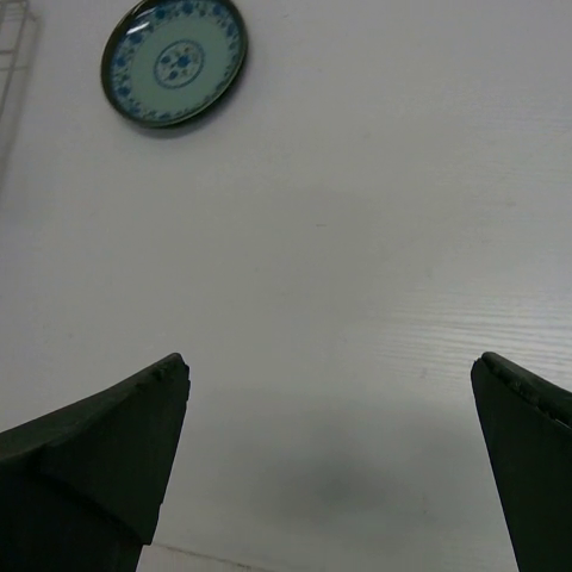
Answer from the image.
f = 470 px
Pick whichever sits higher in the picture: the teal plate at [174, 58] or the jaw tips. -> the teal plate at [174, 58]
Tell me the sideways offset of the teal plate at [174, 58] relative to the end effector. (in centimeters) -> left: 14 centimeters
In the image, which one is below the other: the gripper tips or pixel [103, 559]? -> pixel [103, 559]
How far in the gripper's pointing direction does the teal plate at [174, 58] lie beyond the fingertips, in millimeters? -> about 386 millimeters
